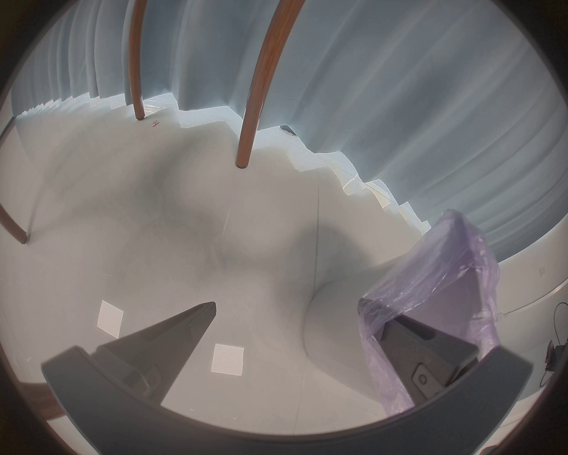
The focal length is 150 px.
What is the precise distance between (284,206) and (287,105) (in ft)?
0.926

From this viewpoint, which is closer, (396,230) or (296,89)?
(296,89)

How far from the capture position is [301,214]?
0.333m

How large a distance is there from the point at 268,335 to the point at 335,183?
42.3 cm

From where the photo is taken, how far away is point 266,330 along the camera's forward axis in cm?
20.7

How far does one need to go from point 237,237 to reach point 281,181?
174 millimetres

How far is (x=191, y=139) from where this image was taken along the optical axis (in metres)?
0.305

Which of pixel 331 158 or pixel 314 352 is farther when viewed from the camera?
pixel 331 158

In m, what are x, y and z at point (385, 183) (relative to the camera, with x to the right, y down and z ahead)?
(0.392, -0.168, 0.510)

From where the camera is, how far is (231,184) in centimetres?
29.5

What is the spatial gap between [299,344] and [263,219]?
0.232 meters

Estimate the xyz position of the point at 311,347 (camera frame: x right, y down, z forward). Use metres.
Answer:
(0.042, 0.188, 0.200)

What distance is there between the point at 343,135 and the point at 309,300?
1.464 ft

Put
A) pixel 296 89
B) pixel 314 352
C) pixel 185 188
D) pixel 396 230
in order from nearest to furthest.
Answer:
1. pixel 314 352
2. pixel 185 188
3. pixel 296 89
4. pixel 396 230

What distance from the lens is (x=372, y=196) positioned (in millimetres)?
510

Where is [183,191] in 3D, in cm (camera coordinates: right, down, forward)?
(-18.6, -6.7, 24.9)

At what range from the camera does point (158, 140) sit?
0.263m

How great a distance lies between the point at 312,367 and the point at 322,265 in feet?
0.626

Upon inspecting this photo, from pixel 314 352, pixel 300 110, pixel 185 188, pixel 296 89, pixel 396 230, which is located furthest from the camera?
pixel 396 230

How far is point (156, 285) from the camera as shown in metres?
0.169

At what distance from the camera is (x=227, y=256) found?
0.236 meters

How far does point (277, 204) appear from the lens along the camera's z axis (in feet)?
1.044
